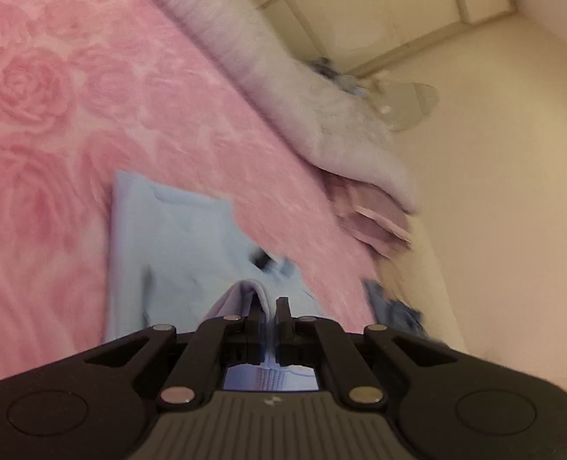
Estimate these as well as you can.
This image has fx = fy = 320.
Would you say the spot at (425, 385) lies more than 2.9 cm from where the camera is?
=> yes
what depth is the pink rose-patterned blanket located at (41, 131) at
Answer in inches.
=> 8.1 in
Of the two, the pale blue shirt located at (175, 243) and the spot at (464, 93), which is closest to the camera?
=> the pale blue shirt located at (175, 243)
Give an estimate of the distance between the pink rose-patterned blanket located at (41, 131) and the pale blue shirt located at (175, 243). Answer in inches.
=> 6.4 in
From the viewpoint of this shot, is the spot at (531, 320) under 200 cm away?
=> yes
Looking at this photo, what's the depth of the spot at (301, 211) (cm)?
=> 77.2 cm
